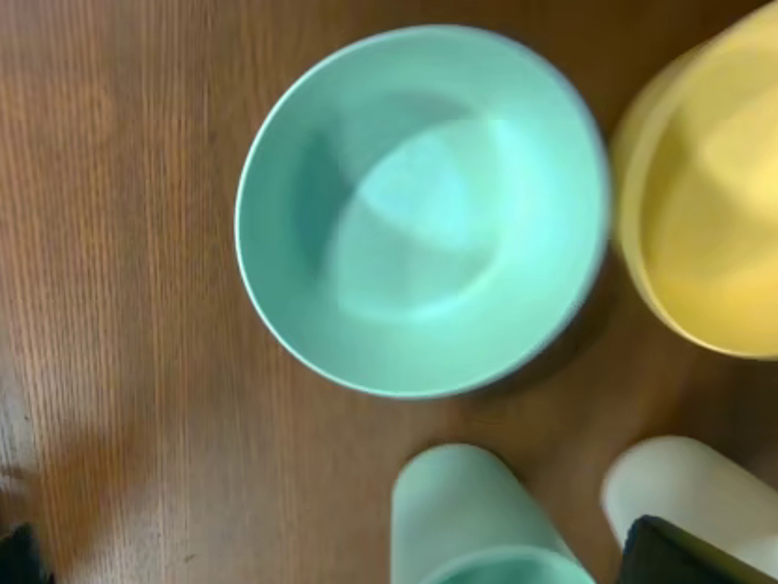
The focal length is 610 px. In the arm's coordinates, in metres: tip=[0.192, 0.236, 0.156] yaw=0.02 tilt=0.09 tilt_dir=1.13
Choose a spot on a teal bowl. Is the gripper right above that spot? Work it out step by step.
Teal bowl: at (423, 204)
Spot straight below the gripper: (323, 274)
Offset right in the image: about 0.040 m
Offset up in the image: about 0.028 m
Image right, in the arm's axes = (cos(yaw), sin(yaw)) = (cos(0.02), sin(0.02)) = (1.000, 0.020)
Image up, in the arm's axes = (-sin(yaw), cos(yaw)) = (-0.020, 1.000)
Move = offset right * image right + offset up * image up = 0.040 * (1.000, 0.020) + 0.028 * (-0.020, 1.000) = (0.039, 0.029) m
Target = tip + move = (0.192, 0.236) + (0.039, 0.029) = (0.231, 0.265) m
Length of the move = sqrt(0.039^2 + 0.029^2) = 0.049 m
Lined up (within 0.02 m)? 0.049 >= 0.02, so no
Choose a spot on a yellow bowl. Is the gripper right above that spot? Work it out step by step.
Yellow bowl: at (777, 139)
Spot straight below the gripper: (323, 274)
Offset right in the image: about 0.176 m
Offset up in the image: about 0.055 m
Image right, in the arm's axes = (cos(yaw), sin(yaw)) = (cos(0.02), sin(0.02)) = (1.000, 0.020)
Image up, in the arm's axes = (-sin(yaw), cos(yaw)) = (-0.020, 1.000)
Move = offset right * image right + offset up * image up = 0.176 * (1.000, 0.020) + 0.055 * (-0.020, 1.000) = (0.175, 0.059) m
Target = tip + move = (0.192, 0.236) + (0.175, 0.059) = (0.367, 0.295) m
Length of the move = sqrt(0.175^2 + 0.059^2) = 0.185 m
Lined up (within 0.02 m)? 0.185 >= 0.02, so no
